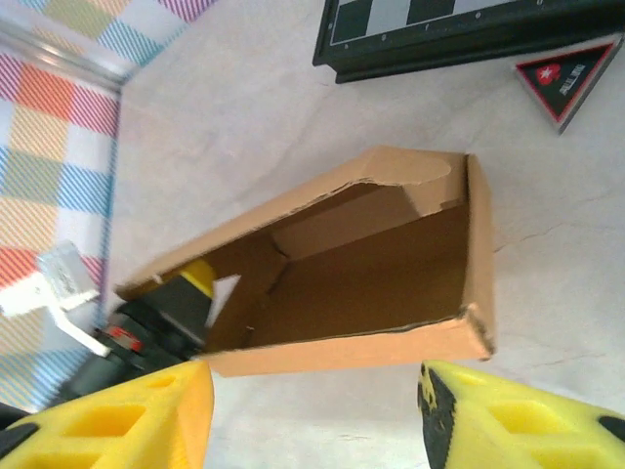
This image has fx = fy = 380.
**Question:** Should the TCP slide left or right to align with the triangular token at (x=561, y=78)? Format: JSON
**Answer:** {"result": "right"}

**Question:** Determine if the end effector, advanced 470 mm along its pointing direction, would still be short of the paper box at (x=363, y=266). Format: JSON
**Answer:** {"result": false}

**Question:** Is the triangular token at (x=561, y=78) beyond where the jaws end up after a 300 mm advance along their pointing direction? Format: JSON
**Answer:** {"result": false}

**Question:** How much up-down offset separates the triangular token at (x=561, y=78) from the TCP's approach line in the tool frame (mm)? Format: JSON Use signs: + is down.
**Answer:** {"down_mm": -54}

**Question:** Align with the paper box at (x=363, y=266): left or right? Format: JSON
**Answer:** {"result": "right"}

